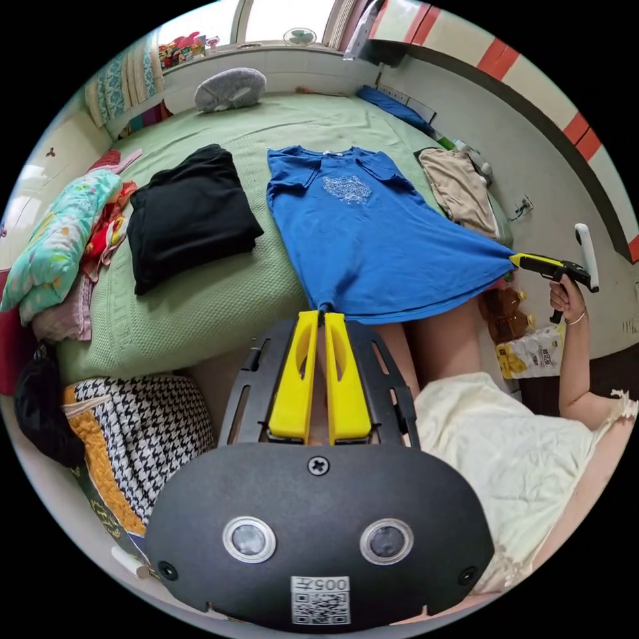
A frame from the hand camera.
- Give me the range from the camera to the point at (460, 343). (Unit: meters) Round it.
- 0.34 meters.
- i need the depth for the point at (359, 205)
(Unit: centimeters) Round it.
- 36 centimeters.
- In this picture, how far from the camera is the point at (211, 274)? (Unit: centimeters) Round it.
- 32 centimeters.
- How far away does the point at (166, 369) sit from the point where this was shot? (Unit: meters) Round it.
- 0.32 meters.
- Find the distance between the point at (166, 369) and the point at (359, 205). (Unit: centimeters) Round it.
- 56 centimeters.
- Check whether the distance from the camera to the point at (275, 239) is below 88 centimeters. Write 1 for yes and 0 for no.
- 1
